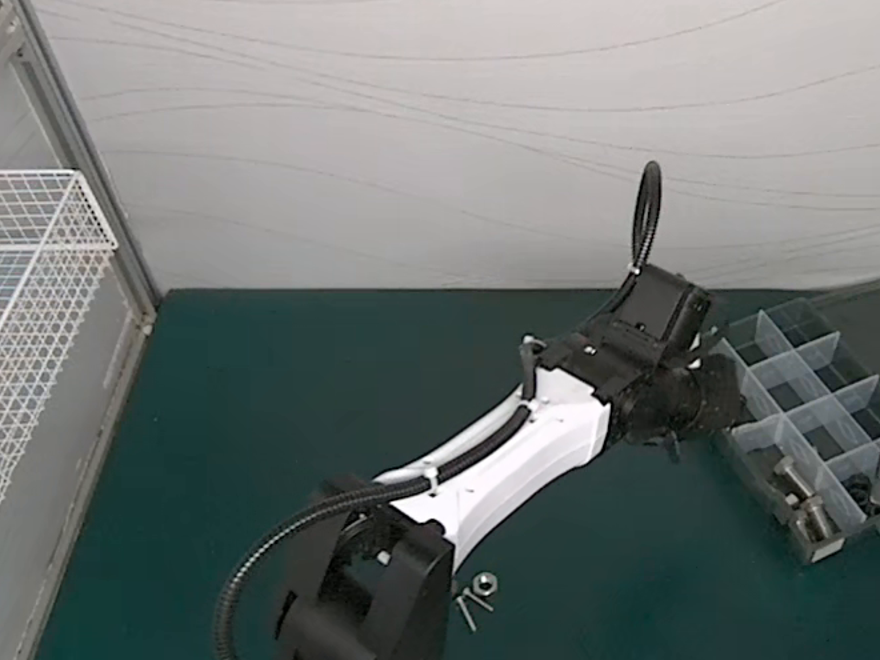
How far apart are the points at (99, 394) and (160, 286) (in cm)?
16.5
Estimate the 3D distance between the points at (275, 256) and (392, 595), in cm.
79.2
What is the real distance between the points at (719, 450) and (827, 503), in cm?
13.1
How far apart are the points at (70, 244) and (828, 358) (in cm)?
81.3
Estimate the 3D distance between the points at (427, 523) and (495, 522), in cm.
7.5
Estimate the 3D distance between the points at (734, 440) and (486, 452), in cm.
50.2
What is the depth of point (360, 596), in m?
0.580
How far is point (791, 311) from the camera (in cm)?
119.0
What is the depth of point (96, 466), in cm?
113.6
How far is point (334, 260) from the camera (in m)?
1.239
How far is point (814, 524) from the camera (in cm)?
101.9
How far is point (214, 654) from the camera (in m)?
0.512
